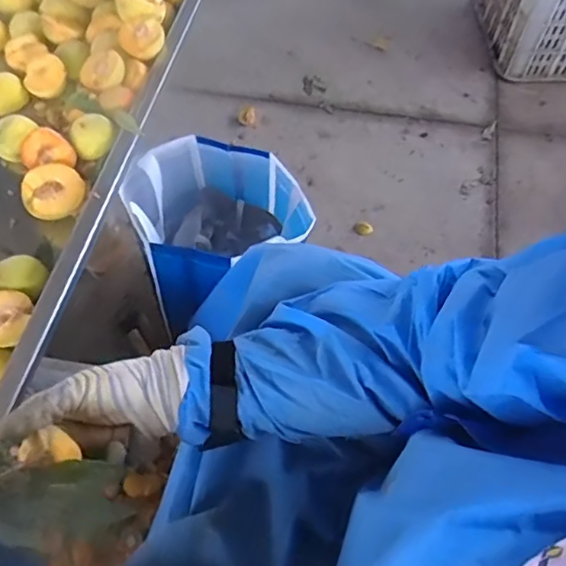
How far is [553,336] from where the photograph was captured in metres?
0.263

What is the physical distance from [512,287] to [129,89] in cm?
57.4

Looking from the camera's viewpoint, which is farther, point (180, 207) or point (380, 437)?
point (180, 207)

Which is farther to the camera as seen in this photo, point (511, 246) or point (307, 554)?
point (511, 246)

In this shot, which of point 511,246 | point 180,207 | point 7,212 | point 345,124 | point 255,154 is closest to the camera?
point 7,212

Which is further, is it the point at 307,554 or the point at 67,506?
the point at 307,554

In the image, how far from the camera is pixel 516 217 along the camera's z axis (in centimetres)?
117.0

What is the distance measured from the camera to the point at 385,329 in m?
0.423

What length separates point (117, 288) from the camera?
1091mm

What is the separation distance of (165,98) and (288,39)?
1.246ft

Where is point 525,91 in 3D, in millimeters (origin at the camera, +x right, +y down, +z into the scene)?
(600, -475, 1399)

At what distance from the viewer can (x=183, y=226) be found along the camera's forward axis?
37.30 inches

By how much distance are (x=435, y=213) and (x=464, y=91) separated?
405 mm

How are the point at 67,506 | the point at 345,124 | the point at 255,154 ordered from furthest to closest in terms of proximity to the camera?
the point at 345,124, the point at 255,154, the point at 67,506

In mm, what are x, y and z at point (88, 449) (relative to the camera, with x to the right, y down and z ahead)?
(-142, 122, 412)

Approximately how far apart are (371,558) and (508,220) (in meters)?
1.006

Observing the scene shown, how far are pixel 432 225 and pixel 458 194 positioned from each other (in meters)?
0.116

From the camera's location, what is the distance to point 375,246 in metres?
1.130

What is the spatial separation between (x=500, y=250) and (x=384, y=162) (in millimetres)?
316

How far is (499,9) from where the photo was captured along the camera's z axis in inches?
54.79

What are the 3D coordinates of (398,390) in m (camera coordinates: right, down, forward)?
(0.084, 0.078, 0.408)

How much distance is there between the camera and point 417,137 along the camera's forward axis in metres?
1.304

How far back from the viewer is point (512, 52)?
136.4 centimetres
